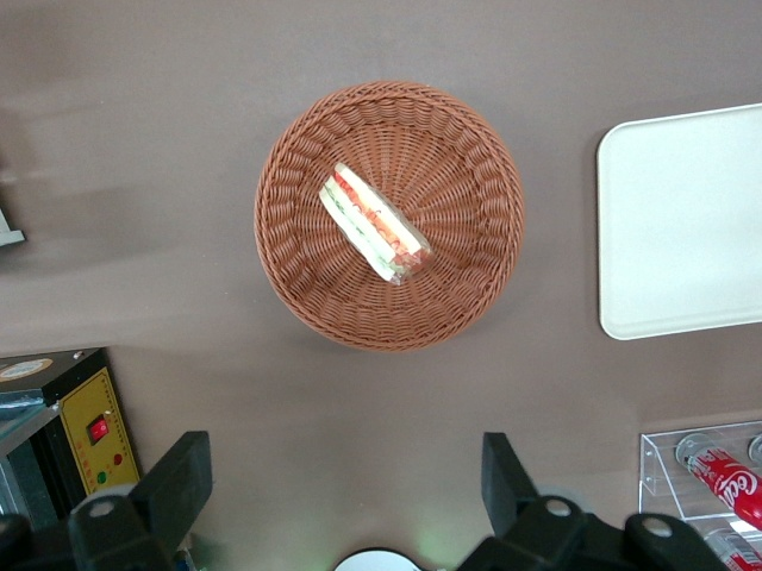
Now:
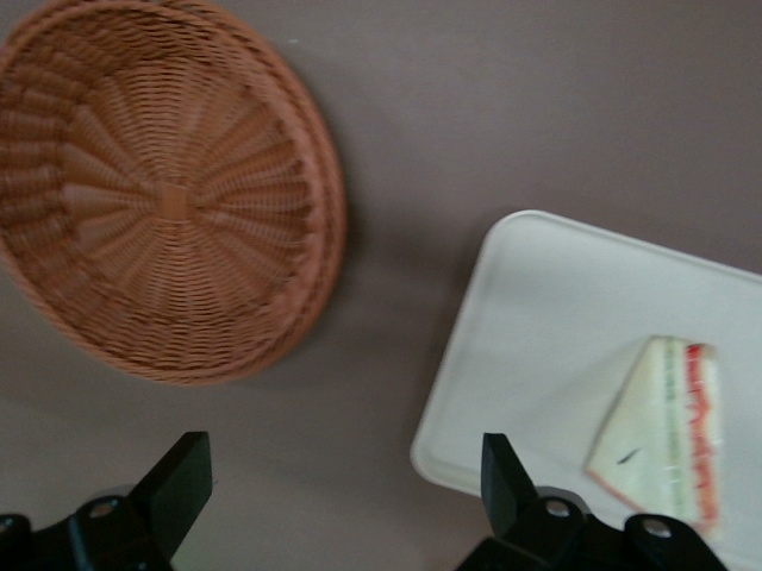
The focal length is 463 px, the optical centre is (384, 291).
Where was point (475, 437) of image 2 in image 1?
[638, 297]
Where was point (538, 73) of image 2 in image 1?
[588, 38]
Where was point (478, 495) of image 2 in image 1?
[657, 337]
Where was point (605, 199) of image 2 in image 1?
[661, 96]
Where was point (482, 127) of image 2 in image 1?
[566, 87]
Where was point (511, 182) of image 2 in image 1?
[597, 113]
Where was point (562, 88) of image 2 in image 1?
[607, 41]
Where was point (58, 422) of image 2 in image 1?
[335, 430]
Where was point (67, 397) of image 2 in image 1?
[337, 407]
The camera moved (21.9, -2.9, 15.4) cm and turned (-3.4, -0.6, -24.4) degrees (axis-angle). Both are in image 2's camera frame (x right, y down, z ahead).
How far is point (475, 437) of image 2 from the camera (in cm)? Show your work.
In image 1: (638, 297)
Lens distortion: small
With the camera's turn undone = (638, 297) rotated by (3.4, 0.6, 24.4) degrees = (623, 376)
Shift in x = 623 − 475 = 148 px
Pixels from centre = 623 − 384 = 239 px
Depth = (focal length × move right − pixels from centre × move ahead) ÷ shift = (463 × 21.9 − 239 × 15.4) ÷ 148 = (10139.7 − 3680.6) ÷ 148 = 6459.1 ÷ 148 = 43.6 cm
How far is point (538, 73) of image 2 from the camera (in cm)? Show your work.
In image 1: (588, 38)
Lens distortion: small
With the camera's turn undone = (588, 38) rotated by (3.4, 0.6, 24.4) degrees = (695, 114)
Shift in x = 695 − 538 = 157 px
Pixels from centre = 695 − 384 = 311 px
Depth = (focal length × move right − pixels from centre × move ahead) ÷ shift = (463 × 21.9 − 311 × 15.4) ÷ 157 = (10139.7 − 4789.4) ÷ 157 = 5350.3 ÷ 157 = 34.1 cm
